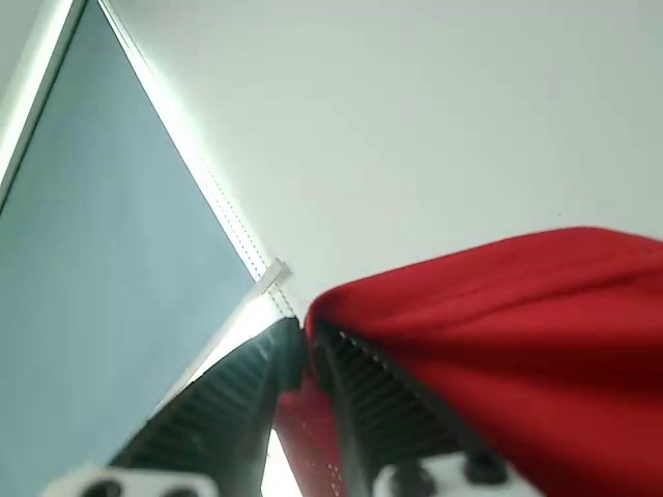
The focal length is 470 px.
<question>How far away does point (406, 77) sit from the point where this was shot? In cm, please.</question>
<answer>51.5 cm.</answer>
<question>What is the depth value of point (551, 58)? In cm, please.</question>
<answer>42.2 cm.</answer>
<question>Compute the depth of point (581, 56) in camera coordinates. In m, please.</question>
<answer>0.408 m.</answer>
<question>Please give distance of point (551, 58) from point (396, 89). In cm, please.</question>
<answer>16.0 cm.</answer>
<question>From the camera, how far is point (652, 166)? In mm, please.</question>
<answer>369 mm.</answer>
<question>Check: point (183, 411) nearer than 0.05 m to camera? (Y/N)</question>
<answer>N.</answer>
